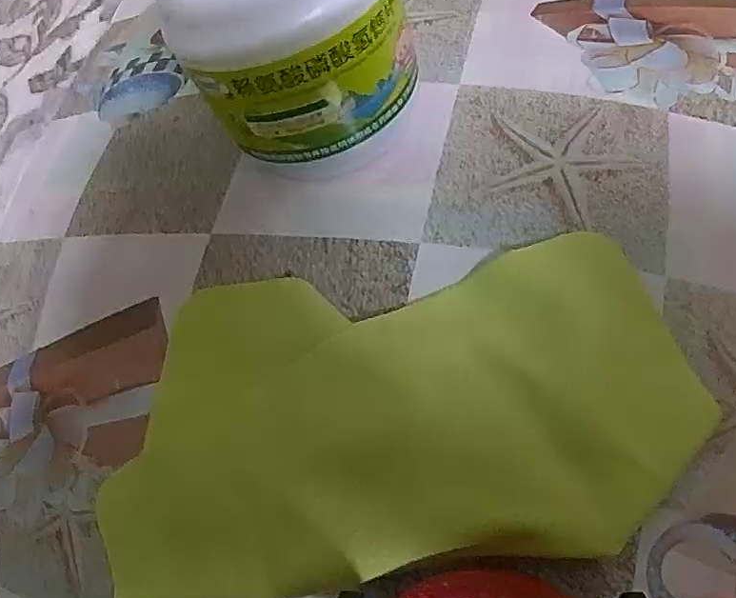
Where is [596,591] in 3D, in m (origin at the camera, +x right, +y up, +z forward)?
(0.052, -0.067, 0.116)

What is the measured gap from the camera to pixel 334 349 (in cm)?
15.2

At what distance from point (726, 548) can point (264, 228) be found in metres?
0.16

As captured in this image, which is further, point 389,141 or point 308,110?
point 389,141

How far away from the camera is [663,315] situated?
138 mm

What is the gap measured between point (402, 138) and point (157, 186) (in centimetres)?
8.6

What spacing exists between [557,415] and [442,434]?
1.07 inches

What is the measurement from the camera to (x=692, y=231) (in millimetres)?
145

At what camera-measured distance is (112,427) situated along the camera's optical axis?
16.5 centimetres

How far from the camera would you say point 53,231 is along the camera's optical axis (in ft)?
0.67

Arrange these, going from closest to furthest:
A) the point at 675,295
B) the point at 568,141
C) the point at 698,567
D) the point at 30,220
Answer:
the point at 698,567 < the point at 675,295 < the point at 568,141 < the point at 30,220

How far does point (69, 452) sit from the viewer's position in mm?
166

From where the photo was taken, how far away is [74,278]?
0.19m

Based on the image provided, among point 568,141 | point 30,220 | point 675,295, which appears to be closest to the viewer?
point 675,295

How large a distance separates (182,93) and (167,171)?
0.04m

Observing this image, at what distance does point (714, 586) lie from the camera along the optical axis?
0.11 meters

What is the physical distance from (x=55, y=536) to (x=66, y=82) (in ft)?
0.68

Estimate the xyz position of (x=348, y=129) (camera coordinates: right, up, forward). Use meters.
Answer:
(-0.007, 0.046, 0.154)

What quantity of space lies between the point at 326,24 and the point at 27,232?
0.16m

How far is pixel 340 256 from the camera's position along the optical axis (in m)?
0.17

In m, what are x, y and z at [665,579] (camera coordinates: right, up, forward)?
(0.069, -0.064, 0.113)

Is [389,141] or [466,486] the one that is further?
[389,141]
